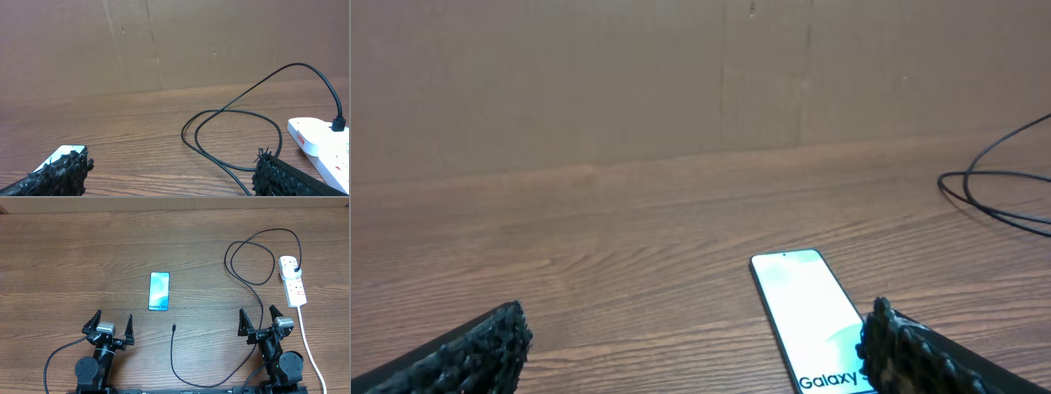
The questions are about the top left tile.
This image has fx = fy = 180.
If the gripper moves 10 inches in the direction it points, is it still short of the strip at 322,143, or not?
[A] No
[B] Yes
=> A
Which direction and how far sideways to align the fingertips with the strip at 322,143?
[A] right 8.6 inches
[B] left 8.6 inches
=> A
